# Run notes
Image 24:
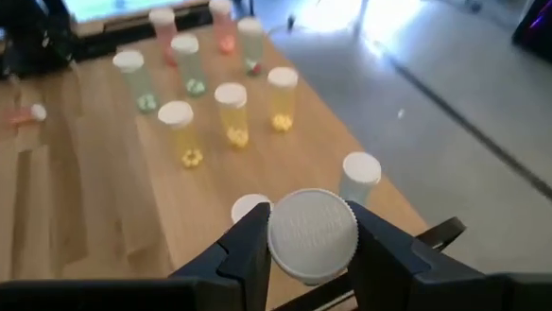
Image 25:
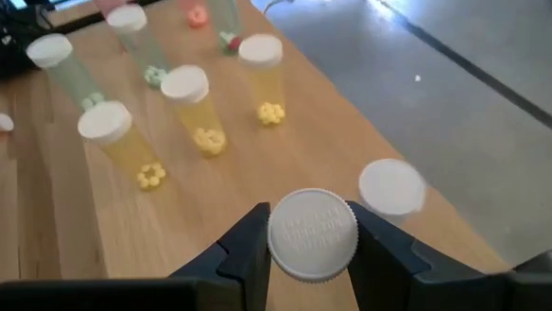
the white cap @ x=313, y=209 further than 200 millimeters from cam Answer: No.
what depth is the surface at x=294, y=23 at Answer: It's 2066 millimeters away.
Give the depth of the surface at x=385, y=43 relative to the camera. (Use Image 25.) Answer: The depth is 1849 millimeters.
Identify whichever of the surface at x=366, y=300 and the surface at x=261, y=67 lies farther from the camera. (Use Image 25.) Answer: The surface at x=261, y=67, by depth.
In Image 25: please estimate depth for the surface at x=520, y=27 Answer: Its depth is about 1808 millimeters.
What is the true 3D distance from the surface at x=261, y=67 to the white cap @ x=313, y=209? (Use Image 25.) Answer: roughly 121 millimeters
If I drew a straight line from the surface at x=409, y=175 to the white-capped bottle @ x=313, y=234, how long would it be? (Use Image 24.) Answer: Just about 1561 millimeters.
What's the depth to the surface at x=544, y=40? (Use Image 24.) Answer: Somewhere near 2093 millimeters.
